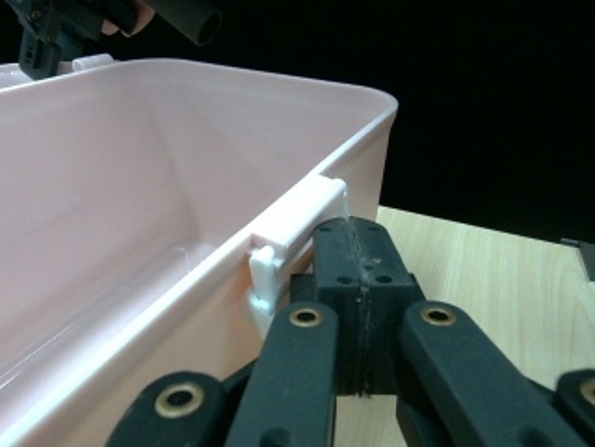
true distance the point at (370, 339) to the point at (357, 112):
15 cm
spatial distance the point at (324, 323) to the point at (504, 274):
25 cm
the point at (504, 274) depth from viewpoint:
28 cm
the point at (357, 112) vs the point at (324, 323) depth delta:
14 cm
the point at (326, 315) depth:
7 cm
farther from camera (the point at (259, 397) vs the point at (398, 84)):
the point at (398, 84)
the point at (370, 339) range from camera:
8 cm
